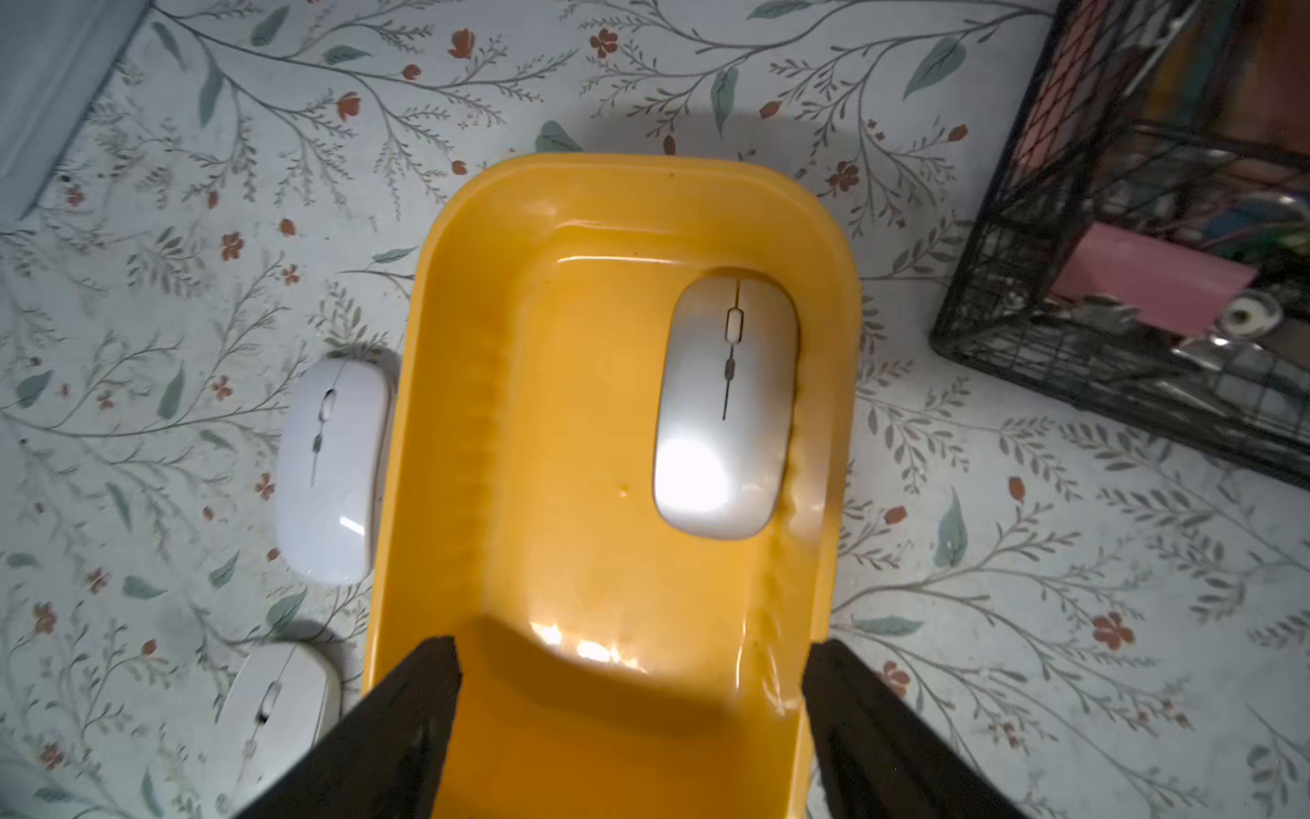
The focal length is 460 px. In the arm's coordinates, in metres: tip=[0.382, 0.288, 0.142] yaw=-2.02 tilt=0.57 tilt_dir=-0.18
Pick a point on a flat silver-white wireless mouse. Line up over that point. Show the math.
Flat silver-white wireless mouse: at (727, 405)
Going straight down, the gripper lands at: (682, 536)
Error right in the picture ≈ 0.020 m
Error up in the picture ≈ 0.057 m
Picture right, in the arm's axes = (cos(yaw), sin(yaw)) = (cos(-2.02), sin(-2.02)) = (-0.434, -0.901)
Picture up, in the arm's axes = (-sin(yaw), cos(yaw)) = (0.901, -0.434)
Move = error right × picture right + error up × picture up = 0.020 × (-0.434, -0.901) + 0.057 × (0.901, -0.434) = (0.043, -0.043) m
Goal = tip + move = (0.382, 0.288) + (0.043, -0.043) = (0.425, 0.245) m
Length of the move = √(0.043² + (-0.043)²) = 0.061 m
Lined up before moving (within 0.02 m)? 0.061 ≥ 0.02, so no
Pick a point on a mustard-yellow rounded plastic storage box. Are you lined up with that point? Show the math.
Mustard-yellow rounded plastic storage box: at (439, 439)
Going straight down, the gripper lands at: (682, 536)
Error right in the picture ≈ -0.100 m
Error up in the picture ≈ 0.043 m
Picture right, in the arm's axes = (cos(yaw), sin(yaw)) = (cos(-2.02), sin(-2.02)) = (-0.434, -0.901)
Picture up, in the arm's axes = (-sin(yaw), cos(yaw)) = (0.901, -0.434)
Move = error right × picture right + error up × picture up = -0.100 × (-0.434, -0.901) + 0.043 × (0.901, -0.434) = (0.082, 0.071) m
Goal = tip + move = (0.382, 0.288) + (0.082, 0.071) = (0.464, 0.359) m
Length of the move = √(0.082² + 0.071²) = 0.108 m
Lined up (within 0.02 m)? 0.108 ≥ 0.02, so no
